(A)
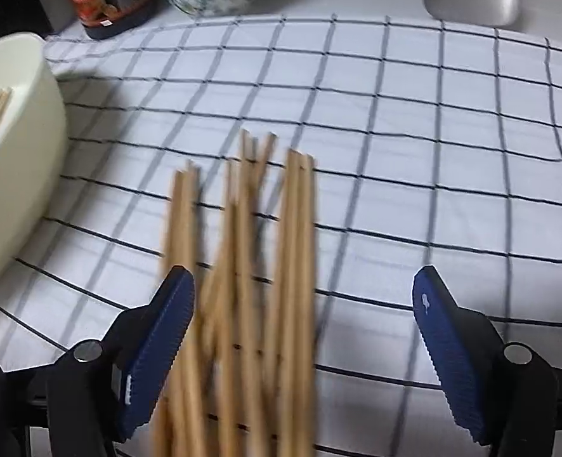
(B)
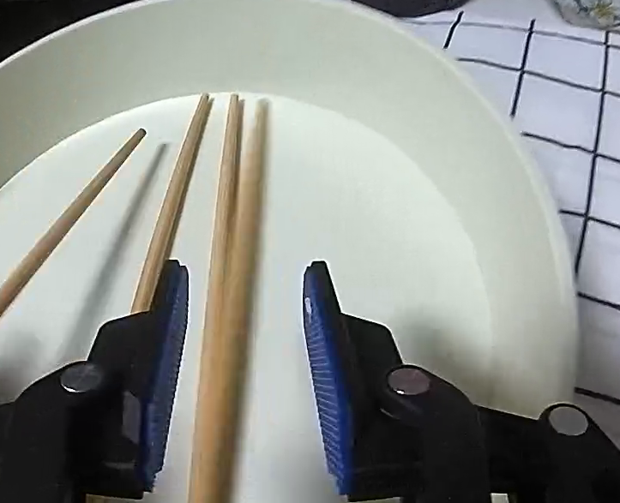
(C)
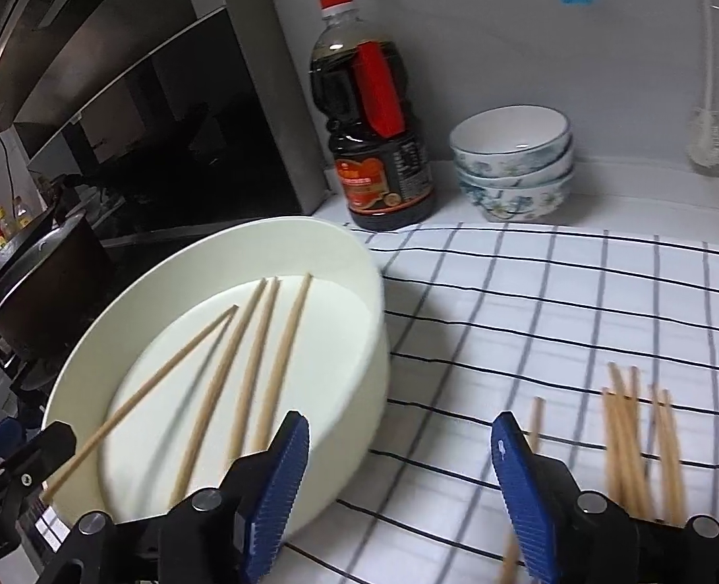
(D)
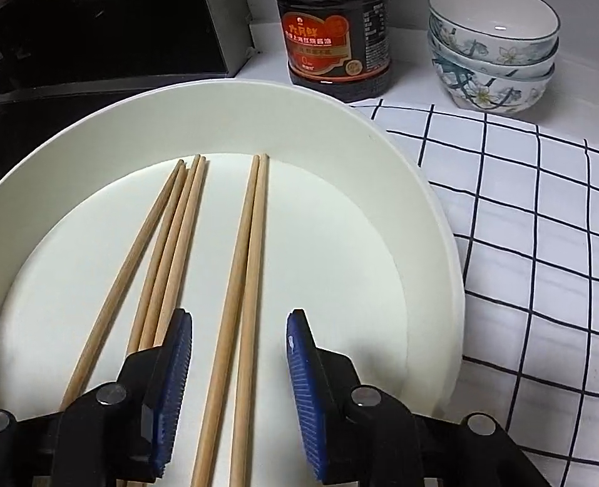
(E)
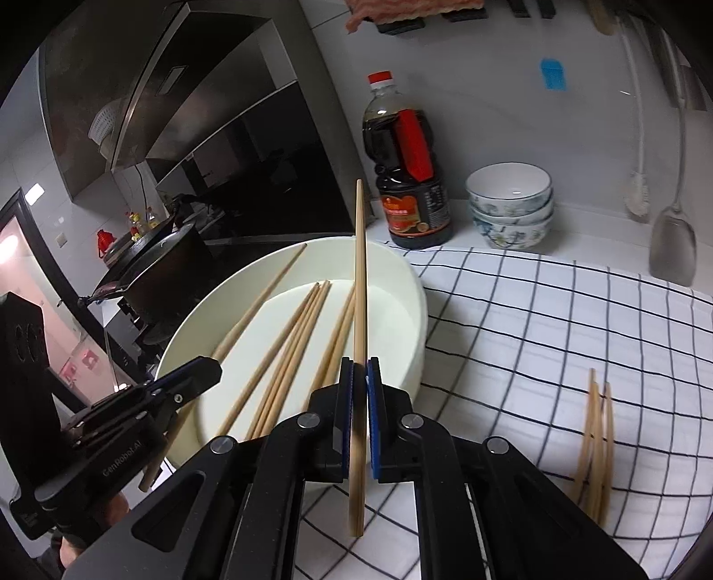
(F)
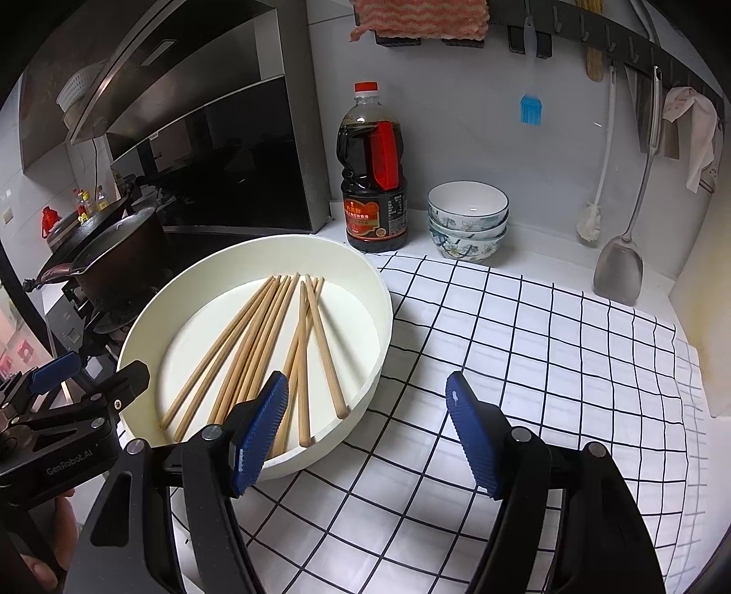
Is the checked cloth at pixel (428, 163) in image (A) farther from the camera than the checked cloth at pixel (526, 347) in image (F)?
No
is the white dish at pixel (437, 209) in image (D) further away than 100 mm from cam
Yes
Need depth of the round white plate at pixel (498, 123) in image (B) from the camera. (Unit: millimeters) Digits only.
149
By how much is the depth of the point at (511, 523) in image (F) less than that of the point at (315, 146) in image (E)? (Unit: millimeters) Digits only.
336
